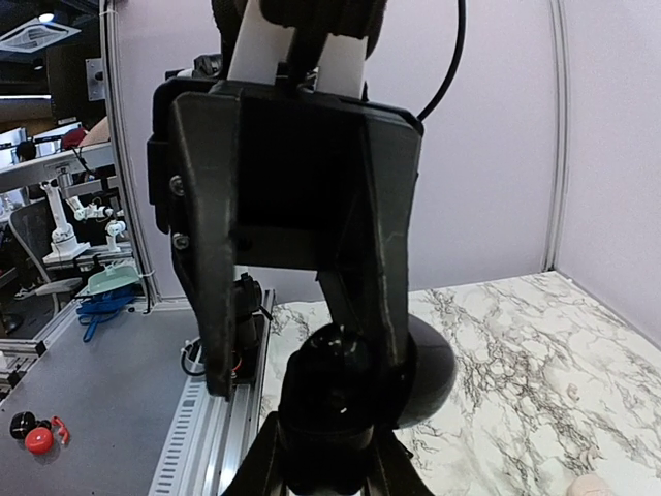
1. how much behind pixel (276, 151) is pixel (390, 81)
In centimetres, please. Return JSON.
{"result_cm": 56.8}
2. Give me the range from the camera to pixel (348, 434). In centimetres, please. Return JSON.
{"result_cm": 6.2}
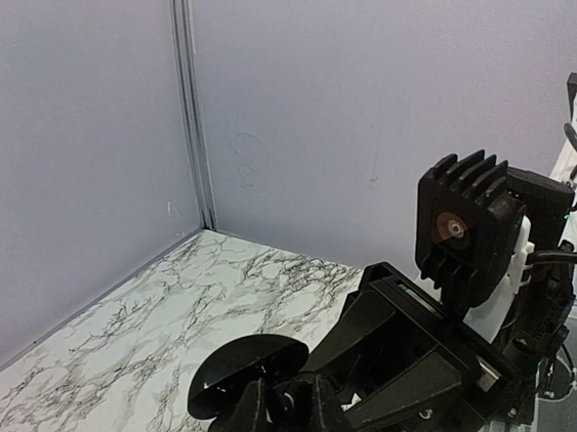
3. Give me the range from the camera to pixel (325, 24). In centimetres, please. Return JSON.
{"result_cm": 56.9}
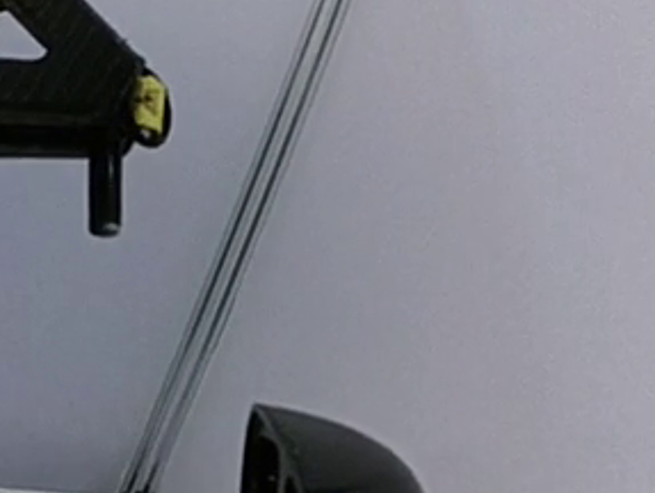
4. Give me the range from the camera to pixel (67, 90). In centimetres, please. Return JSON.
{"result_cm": 13.3}
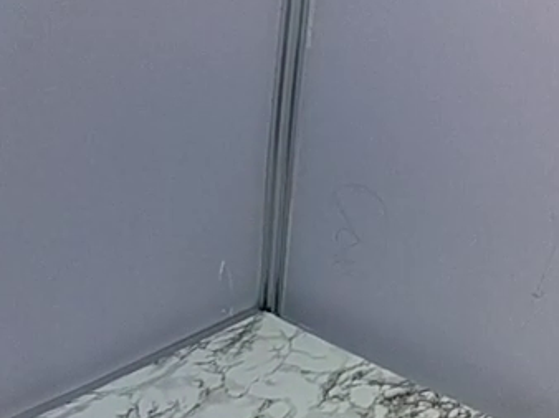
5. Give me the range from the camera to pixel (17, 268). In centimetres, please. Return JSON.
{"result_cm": 62.6}
